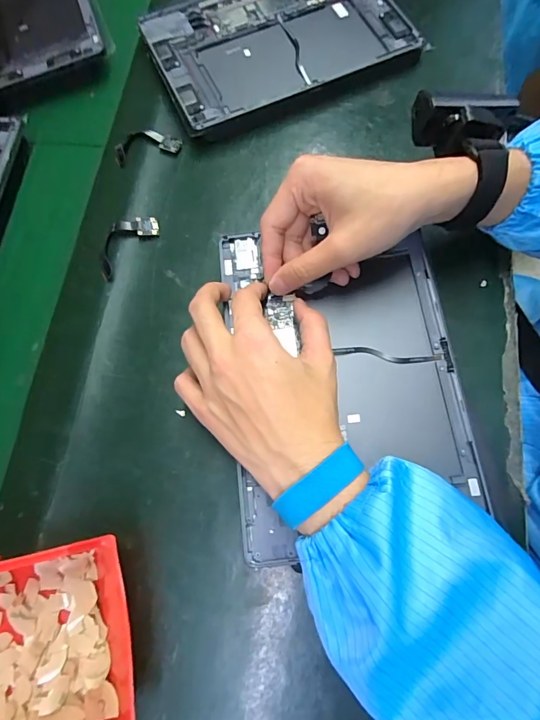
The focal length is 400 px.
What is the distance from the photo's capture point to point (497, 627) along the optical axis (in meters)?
0.201

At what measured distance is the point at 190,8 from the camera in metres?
0.450

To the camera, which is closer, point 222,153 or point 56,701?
point 56,701

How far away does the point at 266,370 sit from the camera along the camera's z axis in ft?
0.795

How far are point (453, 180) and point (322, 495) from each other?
0.736 feet

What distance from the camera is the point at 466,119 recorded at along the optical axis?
28.6cm

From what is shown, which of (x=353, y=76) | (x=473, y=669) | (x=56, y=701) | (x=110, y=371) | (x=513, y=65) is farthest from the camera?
(x=513, y=65)

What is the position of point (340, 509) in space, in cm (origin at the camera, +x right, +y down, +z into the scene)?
(3.9, 8.3, 22.2)

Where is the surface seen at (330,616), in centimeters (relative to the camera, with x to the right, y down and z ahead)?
(3.2, 13.8, 21.3)

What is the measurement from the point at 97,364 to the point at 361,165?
25.6 centimetres

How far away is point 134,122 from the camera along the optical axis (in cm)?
43.3

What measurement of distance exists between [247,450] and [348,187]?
18.4cm

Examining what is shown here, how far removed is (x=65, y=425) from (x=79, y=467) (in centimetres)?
3.6

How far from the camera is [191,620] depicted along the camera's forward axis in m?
0.275

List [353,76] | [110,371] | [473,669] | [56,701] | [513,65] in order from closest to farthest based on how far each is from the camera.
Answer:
[473,669]
[56,701]
[110,371]
[353,76]
[513,65]

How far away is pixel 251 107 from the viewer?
401 millimetres

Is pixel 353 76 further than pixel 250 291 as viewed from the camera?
Yes

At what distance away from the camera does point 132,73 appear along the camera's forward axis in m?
0.445

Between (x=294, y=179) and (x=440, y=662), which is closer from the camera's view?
(x=440, y=662)

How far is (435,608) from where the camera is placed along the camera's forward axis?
0.653 feet

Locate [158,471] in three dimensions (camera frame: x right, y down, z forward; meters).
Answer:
(-0.086, 0.087, 0.313)

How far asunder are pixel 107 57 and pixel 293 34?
0.641 feet
